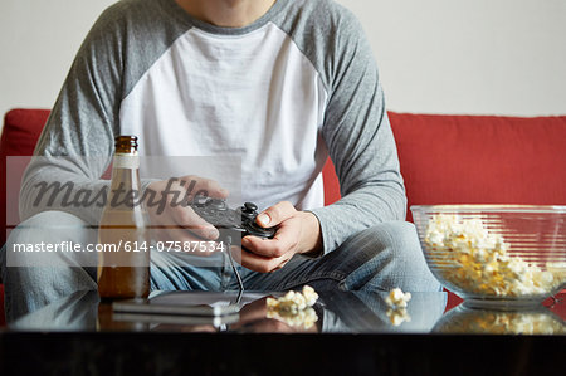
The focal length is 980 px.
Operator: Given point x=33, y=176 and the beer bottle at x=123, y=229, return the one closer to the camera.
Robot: The beer bottle at x=123, y=229
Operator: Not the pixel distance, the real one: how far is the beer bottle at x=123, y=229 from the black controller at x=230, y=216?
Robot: 0.19 metres
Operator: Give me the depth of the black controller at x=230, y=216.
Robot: 1.52 metres
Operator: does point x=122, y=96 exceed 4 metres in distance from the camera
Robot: No
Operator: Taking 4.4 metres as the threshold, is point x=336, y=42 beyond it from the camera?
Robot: No
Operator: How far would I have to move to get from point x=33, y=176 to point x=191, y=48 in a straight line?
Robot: 0.44 metres
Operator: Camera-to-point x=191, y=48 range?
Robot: 2.02 metres
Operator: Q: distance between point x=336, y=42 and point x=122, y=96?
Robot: 0.45 metres
